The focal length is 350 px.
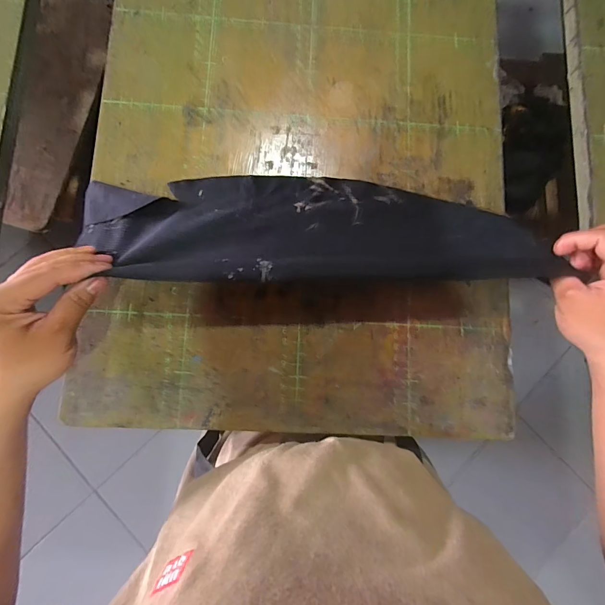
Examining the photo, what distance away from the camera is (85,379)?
11.98 inches

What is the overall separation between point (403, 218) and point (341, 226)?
0.201 feet

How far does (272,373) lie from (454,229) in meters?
0.217

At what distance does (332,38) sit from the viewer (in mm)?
362

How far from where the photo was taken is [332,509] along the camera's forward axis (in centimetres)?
22.1

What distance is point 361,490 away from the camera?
237 mm

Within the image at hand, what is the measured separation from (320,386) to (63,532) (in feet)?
4.165

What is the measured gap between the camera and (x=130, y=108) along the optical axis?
0.338m

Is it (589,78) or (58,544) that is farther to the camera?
(58,544)

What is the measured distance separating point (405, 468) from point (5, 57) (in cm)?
52.5

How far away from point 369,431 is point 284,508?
0.392 feet

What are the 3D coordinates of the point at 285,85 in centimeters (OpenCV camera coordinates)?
(-1.7, -22.0, 35.1)

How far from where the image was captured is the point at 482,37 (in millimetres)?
371

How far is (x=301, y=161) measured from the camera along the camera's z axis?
0.340 meters

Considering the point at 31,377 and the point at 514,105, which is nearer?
the point at 31,377

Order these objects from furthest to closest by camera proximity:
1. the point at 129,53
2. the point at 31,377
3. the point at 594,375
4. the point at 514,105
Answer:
the point at 514,105, the point at 129,53, the point at 594,375, the point at 31,377

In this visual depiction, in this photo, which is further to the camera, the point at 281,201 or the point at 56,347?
the point at 281,201

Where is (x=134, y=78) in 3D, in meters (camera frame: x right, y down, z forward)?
(-0.164, -0.219, 0.340)

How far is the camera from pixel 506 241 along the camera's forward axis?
1.026 feet

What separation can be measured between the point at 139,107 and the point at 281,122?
13.9cm

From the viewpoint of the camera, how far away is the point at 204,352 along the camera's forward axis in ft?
1.021

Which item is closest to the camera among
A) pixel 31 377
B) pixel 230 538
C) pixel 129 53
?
pixel 230 538

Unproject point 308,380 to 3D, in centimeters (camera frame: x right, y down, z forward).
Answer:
(0.5, 7.0, 31.3)
